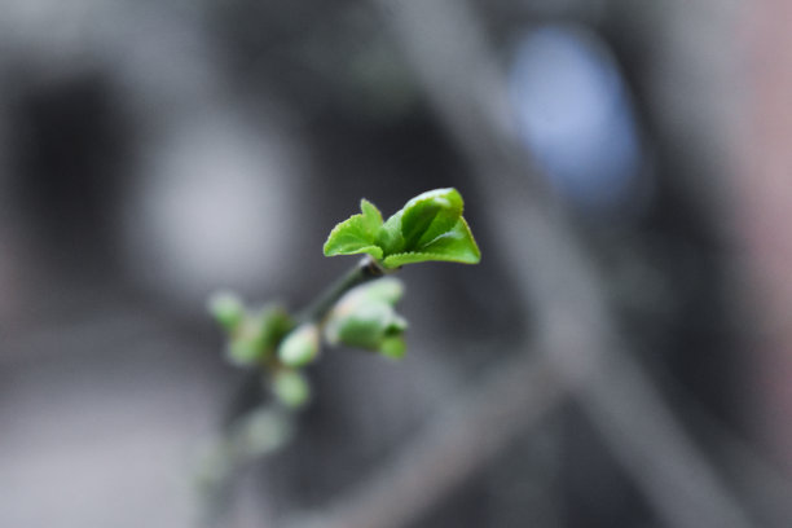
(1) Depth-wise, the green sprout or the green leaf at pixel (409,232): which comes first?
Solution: The green leaf is the nearer one.
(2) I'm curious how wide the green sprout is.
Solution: roughly 1.0 in
